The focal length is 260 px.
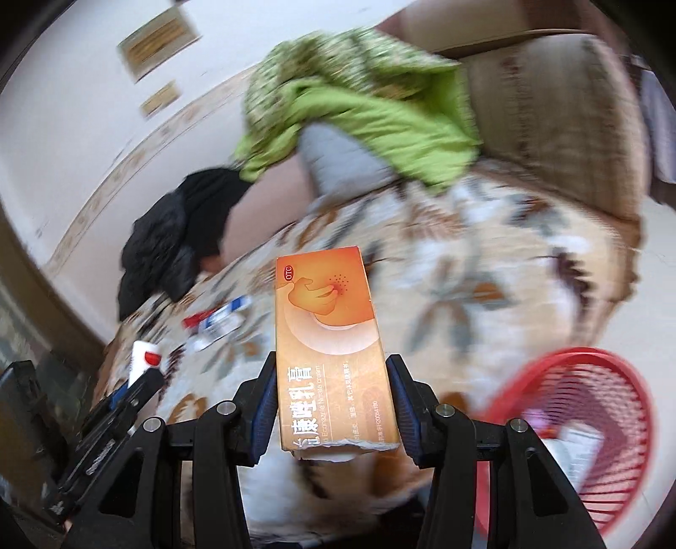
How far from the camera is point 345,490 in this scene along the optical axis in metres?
0.21

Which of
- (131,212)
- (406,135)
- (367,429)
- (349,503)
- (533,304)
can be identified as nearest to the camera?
(367,429)

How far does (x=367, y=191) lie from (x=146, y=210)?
929 millimetres

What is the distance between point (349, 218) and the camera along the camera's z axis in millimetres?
611

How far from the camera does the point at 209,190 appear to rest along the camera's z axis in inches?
30.82

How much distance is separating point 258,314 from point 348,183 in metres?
0.40

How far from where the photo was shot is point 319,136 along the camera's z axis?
0.66 m

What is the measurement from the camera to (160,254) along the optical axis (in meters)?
0.72

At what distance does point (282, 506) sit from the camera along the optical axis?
0.22m

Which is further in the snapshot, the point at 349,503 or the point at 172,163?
the point at 172,163

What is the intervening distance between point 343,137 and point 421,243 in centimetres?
43.3

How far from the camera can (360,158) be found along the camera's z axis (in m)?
0.62

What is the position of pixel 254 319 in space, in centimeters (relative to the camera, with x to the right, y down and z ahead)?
(-14.9, 5.1, 47.8)

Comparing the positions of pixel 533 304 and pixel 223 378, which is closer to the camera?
pixel 533 304

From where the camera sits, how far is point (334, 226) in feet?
2.02

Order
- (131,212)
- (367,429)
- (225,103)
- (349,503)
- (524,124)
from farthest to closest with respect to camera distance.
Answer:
(131,212) > (225,103) > (524,124) > (349,503) > (367,429)

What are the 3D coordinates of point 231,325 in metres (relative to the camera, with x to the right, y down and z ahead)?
(-0.197, 0.065, 0.478)

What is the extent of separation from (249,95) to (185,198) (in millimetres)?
422

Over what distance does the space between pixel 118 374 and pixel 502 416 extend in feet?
2.99

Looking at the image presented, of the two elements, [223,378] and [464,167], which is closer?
[223,378]

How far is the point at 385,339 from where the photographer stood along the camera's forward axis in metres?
0.31

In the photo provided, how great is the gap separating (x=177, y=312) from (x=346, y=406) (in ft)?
2.44

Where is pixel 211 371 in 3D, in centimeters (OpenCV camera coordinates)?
(-22.2, 14.5, 42.2)
